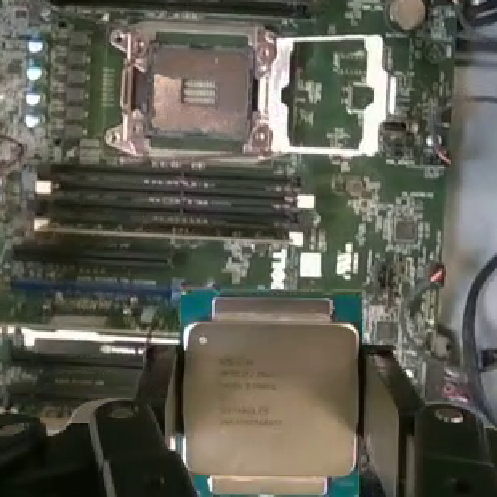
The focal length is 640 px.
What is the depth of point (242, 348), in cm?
15.5
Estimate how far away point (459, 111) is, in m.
0.375
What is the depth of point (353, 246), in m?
0.365
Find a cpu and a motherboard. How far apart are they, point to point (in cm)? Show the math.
Cpu: pixel (271, 398), depth ~ 15.4 cm
Motherboard: pixel (189, 185), depth ~ 36.0 cm
Difference across the image ~ 5.7 cm
Depth difference = 36.0 - 15.4 = 20.6 cm
Distance = sqrt(difference across the image**2 + depth difference**2) = sqrt(5.7**2 + 20.6**2) = 21.4 cm
